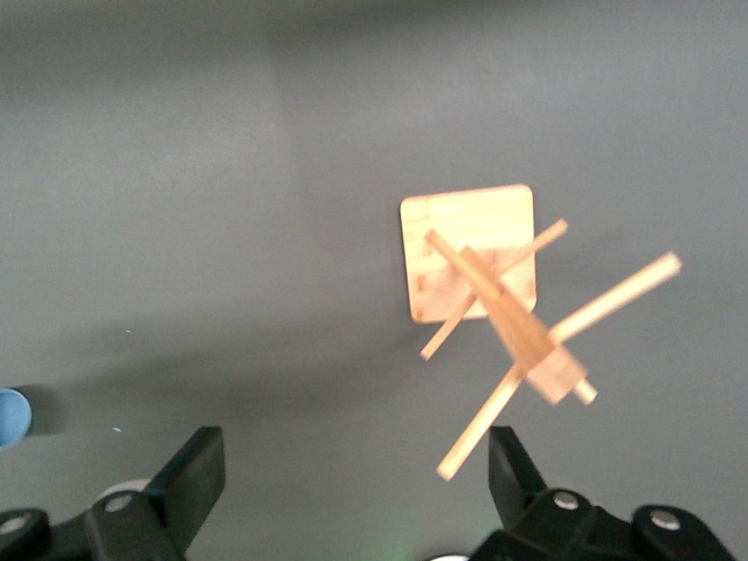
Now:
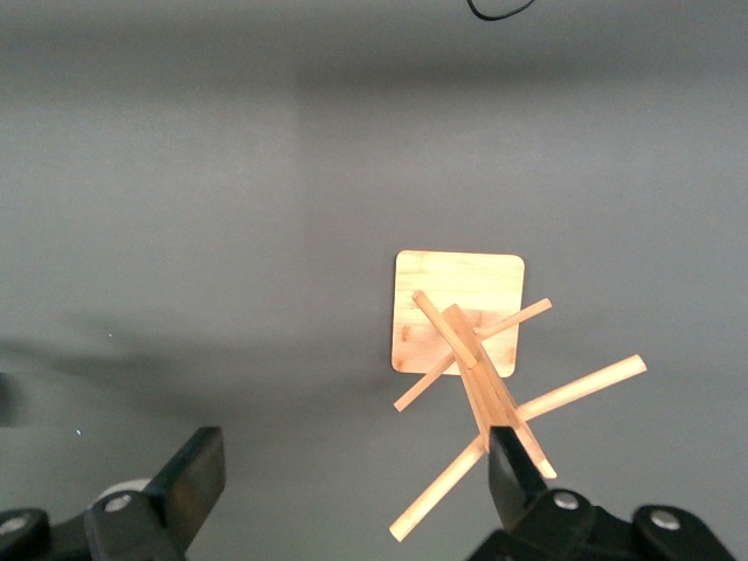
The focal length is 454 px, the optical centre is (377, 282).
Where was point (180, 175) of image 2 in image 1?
[166, 158]
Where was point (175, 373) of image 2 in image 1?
[199, 358]
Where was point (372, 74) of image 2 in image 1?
[344, 17]
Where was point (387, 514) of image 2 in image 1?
[429, 462]
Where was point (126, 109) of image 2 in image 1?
[98, 98]
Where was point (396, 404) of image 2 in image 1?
[424, 352]
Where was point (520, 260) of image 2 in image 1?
[527, 188]
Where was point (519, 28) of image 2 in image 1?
out of view
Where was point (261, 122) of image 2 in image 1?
[238, 88]
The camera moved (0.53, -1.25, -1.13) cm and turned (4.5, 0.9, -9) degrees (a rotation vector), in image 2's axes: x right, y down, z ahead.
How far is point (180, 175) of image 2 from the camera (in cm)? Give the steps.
In image 1: (166, 158)
Lens distortion: small
Corrected for the turn = (166, 158) rotated by (-4.5, -0.9, 9) degrees = (181, 163)
Shift in y = 163 - 175 = -12 px
Pixels from centre = 163 - 282 = -119 px
Depth = (focal length * move down - pixels from centre * move ahead) / shift = (454 * (-1.25) - (-119) * (-1.13)) / (-12) = (-567.5 - 134.47) / (-12) = -701.97 / (-12) = 58.5 cm
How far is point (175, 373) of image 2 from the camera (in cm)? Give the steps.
In image 1: (199, 358)
Lens distortion: small
Corrected for the turn = (199, 358) rotated by (-4.5, -0.9, 9) degrees = (175, 366)
Shift in y = 366 - 373 = -7 px, too small to triangulate
Depth ~ 62.5 cm
